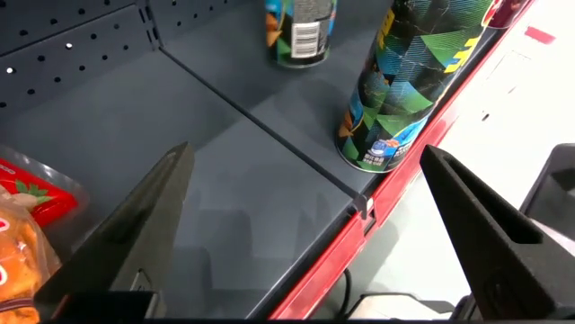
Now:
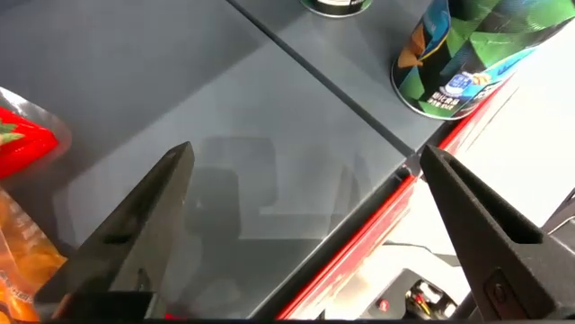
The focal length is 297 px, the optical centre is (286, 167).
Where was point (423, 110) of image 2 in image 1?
[361, 167]
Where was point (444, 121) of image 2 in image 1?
[375, 174]
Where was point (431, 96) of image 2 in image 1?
[364, 157]
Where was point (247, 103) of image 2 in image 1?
[227, 167]
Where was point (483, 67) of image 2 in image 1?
[391, 136]
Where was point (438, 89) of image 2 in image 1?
[367, 151]
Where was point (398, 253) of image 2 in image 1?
[385, 302]
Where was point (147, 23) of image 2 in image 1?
[150, 109]
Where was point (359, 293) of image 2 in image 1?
out of view
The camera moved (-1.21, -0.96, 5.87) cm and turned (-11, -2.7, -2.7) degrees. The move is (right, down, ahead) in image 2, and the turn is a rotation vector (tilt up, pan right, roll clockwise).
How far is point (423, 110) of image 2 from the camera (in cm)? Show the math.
Match in image 1: (361, 167)
Lens distortion: small
Corrected for the turn = (361, 167) rotated by (11, 2.7, 2.7) degrees = (379, 113)
Disparity in x = 379 - 423 = -44 px
Pixels from centre = 379 - 286 = 93 px
Depth = (focal length * move right - pixels from centre * move ahead) / disparity = (297 * (-1.21) - 93 * 5.87) / (-44) = (-359.37 - 545.91) / (-44) = -905.28 / (-44) = 20.6 cm
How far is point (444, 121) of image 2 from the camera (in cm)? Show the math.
Match in image 1: (375, 174)
Lens distortion: small
Corrected for the turn = (375, 174) rotated by (11, 2.7, 2.7) degrees = (393, 121)
Disparity in x = 393 - 444 = -51 px
Pixels from centre = 393 - 286 = 107 px
Depth = (focal length * move right - pixels from centre * move ahead) / disparity = (297 * (-1.21) - 107 * 5.87) / (-51) = (-359.37 - 628.09) / (-51) = -987.46 / (-51) = 19.4 cm
